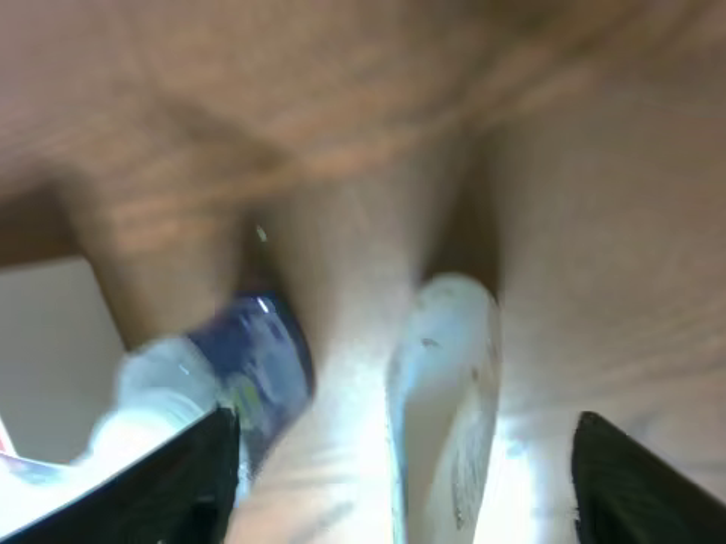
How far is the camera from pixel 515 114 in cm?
25.5

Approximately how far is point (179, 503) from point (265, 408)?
0.16 meters

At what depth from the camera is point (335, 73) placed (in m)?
0.27

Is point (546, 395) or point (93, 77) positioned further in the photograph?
point (93, 77)

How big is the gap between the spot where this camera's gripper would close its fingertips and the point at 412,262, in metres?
0.19

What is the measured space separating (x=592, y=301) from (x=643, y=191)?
0.07 metres

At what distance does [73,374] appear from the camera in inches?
11.25

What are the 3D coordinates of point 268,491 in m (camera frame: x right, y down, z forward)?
(-0.060, 0.142, 0.323)

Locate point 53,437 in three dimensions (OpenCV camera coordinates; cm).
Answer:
(-15.6, 8.4, 26.1)

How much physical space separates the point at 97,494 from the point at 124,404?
0.499 feet

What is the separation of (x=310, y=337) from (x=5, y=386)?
15.0cm

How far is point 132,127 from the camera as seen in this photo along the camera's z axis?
302 mm

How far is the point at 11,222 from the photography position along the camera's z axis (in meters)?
0.33

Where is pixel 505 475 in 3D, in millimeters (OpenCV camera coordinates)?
(86, 122, 288)

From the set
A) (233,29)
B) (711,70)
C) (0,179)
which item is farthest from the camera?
(0,179)

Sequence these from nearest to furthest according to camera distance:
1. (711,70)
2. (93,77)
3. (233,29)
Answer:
(711,70)
(233,29)
(93,77)

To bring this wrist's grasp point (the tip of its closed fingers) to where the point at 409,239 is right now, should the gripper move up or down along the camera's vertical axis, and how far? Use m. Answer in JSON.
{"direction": "up", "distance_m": 0.053}

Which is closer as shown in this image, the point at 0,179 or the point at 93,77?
the point at 93,77

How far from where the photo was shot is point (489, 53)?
25.3cm

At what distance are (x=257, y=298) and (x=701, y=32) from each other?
10.78 inches

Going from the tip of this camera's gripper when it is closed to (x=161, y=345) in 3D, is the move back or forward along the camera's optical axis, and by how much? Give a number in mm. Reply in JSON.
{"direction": "forward", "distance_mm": 116}

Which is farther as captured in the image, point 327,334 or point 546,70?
point 327,334

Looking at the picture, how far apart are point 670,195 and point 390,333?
0.558 feet

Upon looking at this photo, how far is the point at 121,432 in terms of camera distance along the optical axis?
0.638ft

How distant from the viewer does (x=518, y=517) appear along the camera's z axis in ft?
0.95

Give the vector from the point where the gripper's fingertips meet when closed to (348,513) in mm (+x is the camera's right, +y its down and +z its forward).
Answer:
(-16, 119, 219)

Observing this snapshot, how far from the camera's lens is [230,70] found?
0.933ft
